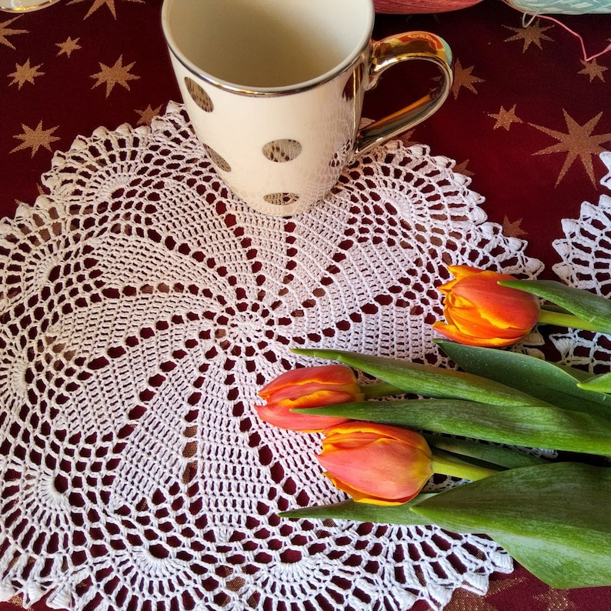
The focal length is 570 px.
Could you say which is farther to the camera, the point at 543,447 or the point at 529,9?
the point at 529,9

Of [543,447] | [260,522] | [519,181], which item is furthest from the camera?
[519,181]

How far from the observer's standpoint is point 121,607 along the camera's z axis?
0.32 m

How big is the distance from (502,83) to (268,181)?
0.77 ft

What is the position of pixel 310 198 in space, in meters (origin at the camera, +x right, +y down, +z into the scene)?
(0.00, -0.08, 0.41)

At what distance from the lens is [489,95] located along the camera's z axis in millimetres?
470

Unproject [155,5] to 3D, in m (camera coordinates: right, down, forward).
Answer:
(-0.13, -0.27, 0.51)

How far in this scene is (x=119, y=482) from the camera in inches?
13.8

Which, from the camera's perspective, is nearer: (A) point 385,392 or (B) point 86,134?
(A) point 385,392

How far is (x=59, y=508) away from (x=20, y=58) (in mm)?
376

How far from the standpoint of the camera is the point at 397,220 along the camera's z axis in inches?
16.5

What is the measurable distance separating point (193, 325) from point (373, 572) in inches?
7.6

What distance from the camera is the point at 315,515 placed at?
0.99 ft

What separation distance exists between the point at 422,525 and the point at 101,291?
260 mm

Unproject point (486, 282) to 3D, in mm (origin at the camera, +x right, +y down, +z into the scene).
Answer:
(105, -14, 331)

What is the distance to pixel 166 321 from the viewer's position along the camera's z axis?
1.29 ft

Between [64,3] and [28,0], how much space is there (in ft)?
0.11

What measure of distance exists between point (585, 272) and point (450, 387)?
161 millimetres

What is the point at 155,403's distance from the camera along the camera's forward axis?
37cm

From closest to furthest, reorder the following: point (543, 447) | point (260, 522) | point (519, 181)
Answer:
point (543, 447), point (260, 522), point (519, 181)

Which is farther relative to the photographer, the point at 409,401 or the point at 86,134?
the point at 86,134

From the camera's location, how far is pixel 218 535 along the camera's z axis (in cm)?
34

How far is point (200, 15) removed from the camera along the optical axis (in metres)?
0.36
